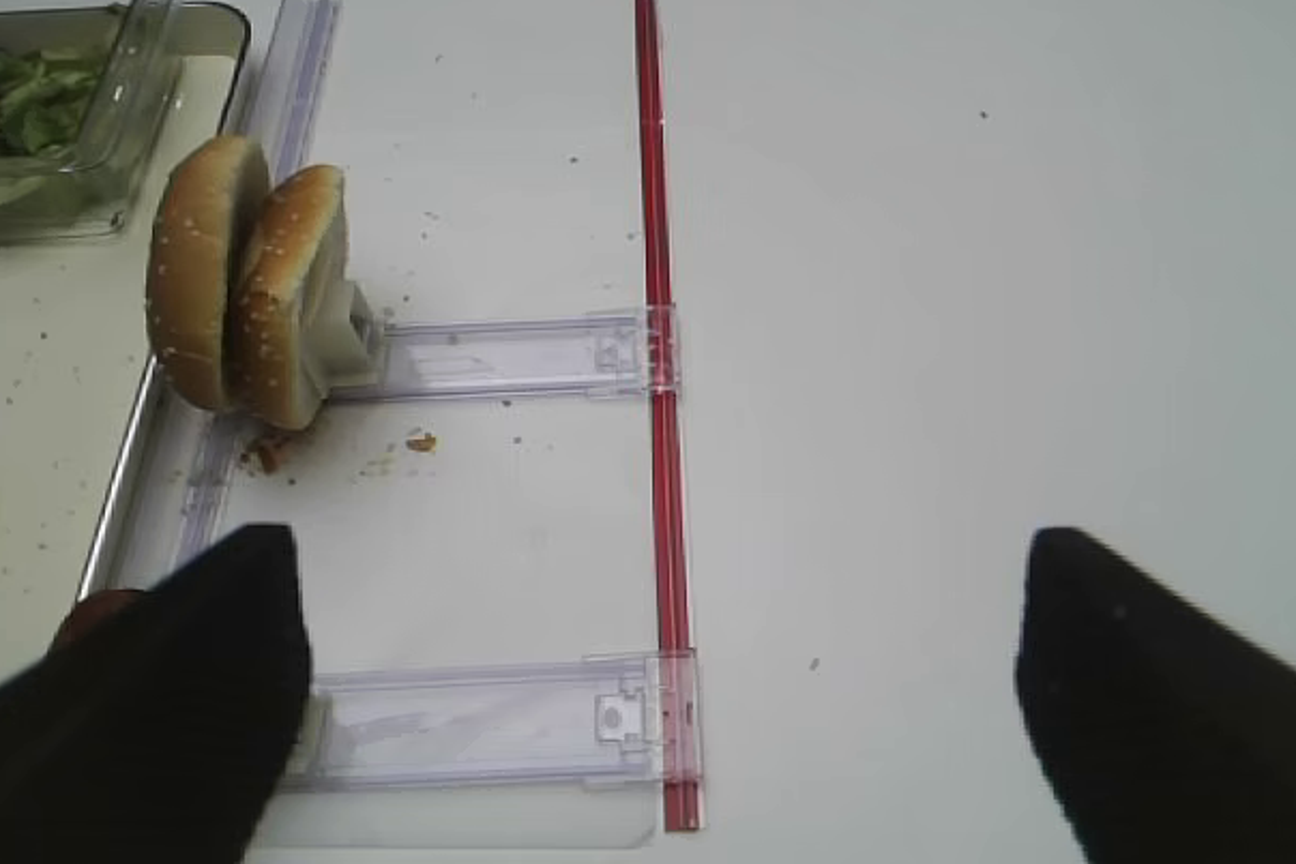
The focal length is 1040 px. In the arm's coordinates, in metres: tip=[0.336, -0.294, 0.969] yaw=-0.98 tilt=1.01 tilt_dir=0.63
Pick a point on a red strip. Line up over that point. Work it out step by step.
Red strip: at (670, 554)
Spot straight below the gripper: below the image
Error right in the image ≈ -0.010 m
Error up in the image ≈ 0.096 m
Image right, in the arm's axes = (cos(yaw), sin(yaw)) = (cos(-0.98), sin(-0.98)) = (0.557, -0.830)
Image up, in the arm's axes = (-sin(yaw), cos(yaw)) = (0.830, 0.557)
Move = error right × image right + error up × image up = -0.010 × (0.557, -0.830) + 0.096 × (0.830, 0.557) = (0.074, 0.062) m
Goal = tip + move = (0.336, -0.294) + (0.074, 0.062) = (0.410, -0.232) m
Length of the move = √(0.074² + 0.062²) = 0.097 m
Lined up before moving (within 0.02 m)? 0.097 ≥ 0.02, so no
